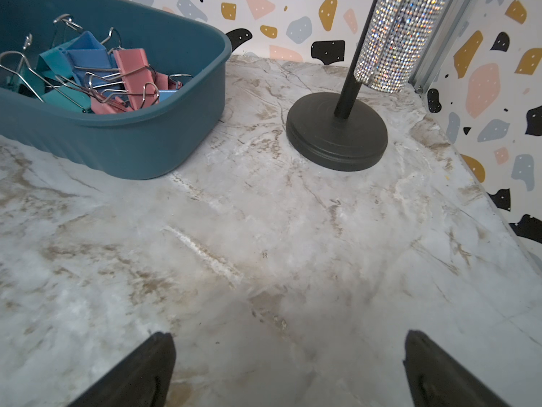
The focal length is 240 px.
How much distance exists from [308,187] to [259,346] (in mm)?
127

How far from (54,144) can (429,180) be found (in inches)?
12.85

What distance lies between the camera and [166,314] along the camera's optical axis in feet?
0.496

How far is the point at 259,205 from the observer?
204 millimetres

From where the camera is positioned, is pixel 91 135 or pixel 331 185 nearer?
pixel 91 135

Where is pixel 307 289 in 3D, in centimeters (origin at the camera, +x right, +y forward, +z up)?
(2.6, 16.5, -5.5)

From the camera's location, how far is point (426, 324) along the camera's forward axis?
156mm

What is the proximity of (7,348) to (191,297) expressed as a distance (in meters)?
0.092

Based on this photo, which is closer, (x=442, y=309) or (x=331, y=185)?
(x=442, y=309)

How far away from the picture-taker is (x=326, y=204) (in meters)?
0.209

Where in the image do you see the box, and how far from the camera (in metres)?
(116, 140), 0.169 metres

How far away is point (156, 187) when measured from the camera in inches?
8.18

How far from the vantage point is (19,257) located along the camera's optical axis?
0.167 metres

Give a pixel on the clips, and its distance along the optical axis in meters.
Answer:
(98, 75), 0.243 meters

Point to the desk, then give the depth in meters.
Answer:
[248, 234], 0.187 meters

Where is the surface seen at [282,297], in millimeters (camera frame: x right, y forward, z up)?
(8, 161, -58)

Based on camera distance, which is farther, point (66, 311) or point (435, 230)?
point (435, 230)

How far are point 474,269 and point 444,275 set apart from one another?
3.0cm

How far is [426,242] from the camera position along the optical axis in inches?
7.64

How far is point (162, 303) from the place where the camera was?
15.5cm
